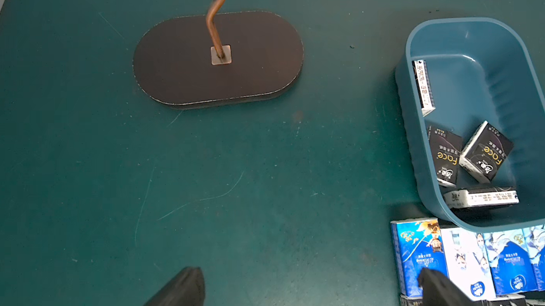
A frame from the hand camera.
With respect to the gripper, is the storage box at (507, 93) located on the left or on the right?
right
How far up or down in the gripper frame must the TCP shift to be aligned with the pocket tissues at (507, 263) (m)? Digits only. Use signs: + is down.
0.167
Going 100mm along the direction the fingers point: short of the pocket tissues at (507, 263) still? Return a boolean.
True
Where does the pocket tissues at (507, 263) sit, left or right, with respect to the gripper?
right
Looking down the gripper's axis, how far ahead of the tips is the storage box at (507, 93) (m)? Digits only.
0.268
